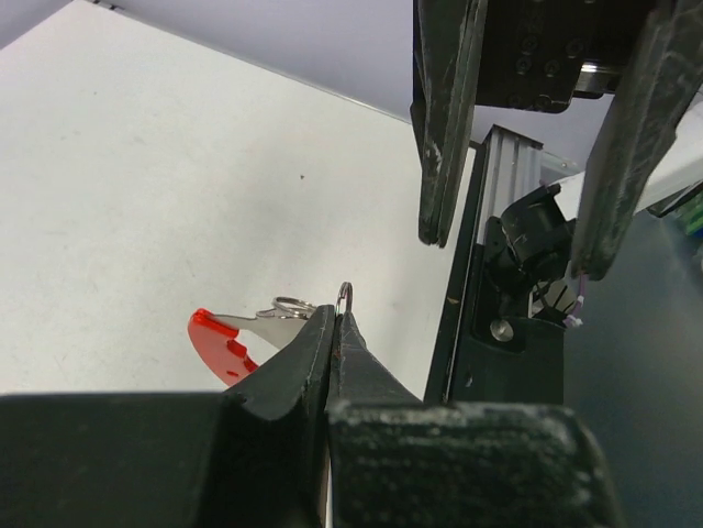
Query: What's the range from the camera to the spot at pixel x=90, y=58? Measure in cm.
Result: About 63.2 cm.
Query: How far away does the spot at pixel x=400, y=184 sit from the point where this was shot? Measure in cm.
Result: I'd say 63.1 cm.
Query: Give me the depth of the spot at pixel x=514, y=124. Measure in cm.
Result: Roughly 72.6 cm from the viewpoint.
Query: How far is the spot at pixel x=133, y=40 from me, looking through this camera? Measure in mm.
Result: That's 671 mm.
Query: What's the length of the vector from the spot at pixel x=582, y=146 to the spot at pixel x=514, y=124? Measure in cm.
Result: 12.0 cm
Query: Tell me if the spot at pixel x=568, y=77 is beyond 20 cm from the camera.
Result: no
